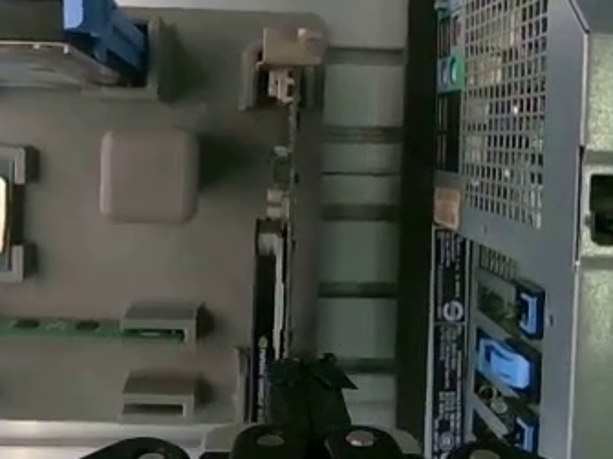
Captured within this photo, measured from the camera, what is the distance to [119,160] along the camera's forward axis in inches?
8.49

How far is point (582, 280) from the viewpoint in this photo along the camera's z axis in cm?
20.8

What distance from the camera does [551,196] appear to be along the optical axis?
223 mm

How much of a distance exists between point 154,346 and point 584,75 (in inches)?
9.51

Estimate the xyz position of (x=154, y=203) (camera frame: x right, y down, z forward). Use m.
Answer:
(-0.046, -0.008, 0.218)

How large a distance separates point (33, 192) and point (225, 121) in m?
0.101

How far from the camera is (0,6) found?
0.646 feet

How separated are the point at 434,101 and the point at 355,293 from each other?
0.106 metres

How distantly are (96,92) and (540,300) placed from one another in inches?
8.29

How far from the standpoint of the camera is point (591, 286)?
0.208 metres

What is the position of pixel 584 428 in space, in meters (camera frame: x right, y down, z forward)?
(0.078, 0.056, 0.213)

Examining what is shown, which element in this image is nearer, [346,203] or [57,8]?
[57,8]

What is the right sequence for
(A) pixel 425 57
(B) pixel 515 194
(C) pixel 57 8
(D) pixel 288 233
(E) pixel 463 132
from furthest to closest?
(A) pixel 425 57
(E) pixel 463 132
(D) pixel 288 233
(B) pixel 515 194
(C) pixel 57 8

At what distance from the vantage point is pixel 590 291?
20.8 centimetres

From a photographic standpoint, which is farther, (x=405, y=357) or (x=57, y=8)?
(x=405, y=357)

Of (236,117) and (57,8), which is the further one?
(236,117)

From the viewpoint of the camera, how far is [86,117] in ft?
1.138

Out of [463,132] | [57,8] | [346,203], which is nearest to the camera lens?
[57,8]

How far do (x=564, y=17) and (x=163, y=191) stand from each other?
0.130 metres

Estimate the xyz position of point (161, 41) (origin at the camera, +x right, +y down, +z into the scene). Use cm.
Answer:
(-6.5, -8.5, 31.6)

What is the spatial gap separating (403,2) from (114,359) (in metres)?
0.230

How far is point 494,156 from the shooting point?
0.275m

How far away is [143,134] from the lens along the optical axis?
217 mm
